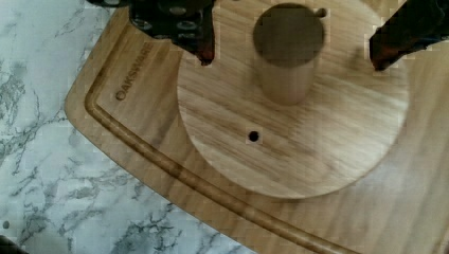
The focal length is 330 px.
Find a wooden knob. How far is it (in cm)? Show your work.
Location: (289, 30)
Opposite edges: (257, 53), (318, 53)
Size in the image = 318 − 257 = 61 px
Actual size ≈ 2.5 cm
Depth = focal length × actual size ÷ size in the image = 330 × 2.5 ÷ 61 = 13.5 cm
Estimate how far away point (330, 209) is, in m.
0.210
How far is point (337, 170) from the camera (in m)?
0.191
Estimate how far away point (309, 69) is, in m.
0.148
